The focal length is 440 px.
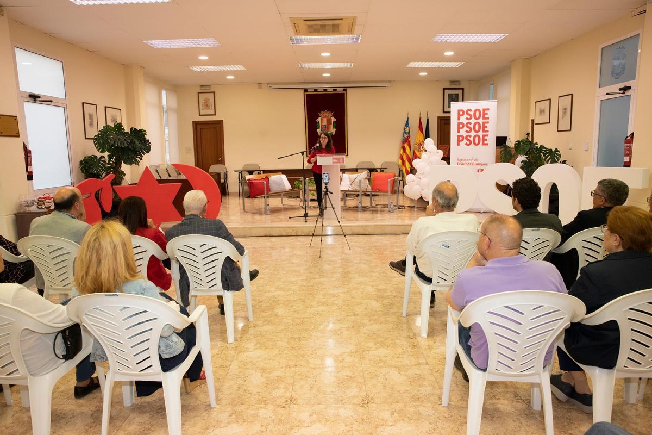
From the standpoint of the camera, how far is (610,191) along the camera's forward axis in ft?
10.3

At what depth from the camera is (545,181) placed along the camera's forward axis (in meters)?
5.51

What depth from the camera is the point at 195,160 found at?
508 inches

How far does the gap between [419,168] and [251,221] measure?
3.23m

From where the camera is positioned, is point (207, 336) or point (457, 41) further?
point (457, 41)

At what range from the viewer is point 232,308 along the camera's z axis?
3.27m

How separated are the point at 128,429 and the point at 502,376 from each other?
186 cm

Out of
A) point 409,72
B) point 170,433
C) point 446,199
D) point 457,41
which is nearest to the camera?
point 170,433

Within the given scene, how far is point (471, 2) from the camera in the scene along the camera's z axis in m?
5.50

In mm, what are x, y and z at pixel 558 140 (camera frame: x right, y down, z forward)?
(4336, -1445, 8289)

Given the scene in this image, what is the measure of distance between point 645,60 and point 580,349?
5.27 m

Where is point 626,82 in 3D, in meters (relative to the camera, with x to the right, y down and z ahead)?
(4.23, -1.90, 6.25)

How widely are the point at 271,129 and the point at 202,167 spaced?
2318 millimetres

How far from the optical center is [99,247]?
6.39 feet

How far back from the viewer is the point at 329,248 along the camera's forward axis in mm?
6234

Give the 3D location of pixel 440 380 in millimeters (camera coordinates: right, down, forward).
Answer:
(700, 991, 2705)

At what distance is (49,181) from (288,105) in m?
7.05

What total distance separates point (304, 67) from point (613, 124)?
6123mm

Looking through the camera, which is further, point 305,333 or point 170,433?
point 305,333

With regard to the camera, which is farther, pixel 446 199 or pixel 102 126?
pixel 102 126

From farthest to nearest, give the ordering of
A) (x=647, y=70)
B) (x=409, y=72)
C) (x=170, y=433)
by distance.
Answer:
(x=409, y=72)
(x=647, y=70)
(x=170, y=433)

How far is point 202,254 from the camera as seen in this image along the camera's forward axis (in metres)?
3.13

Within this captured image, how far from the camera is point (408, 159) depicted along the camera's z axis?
11.7 metres
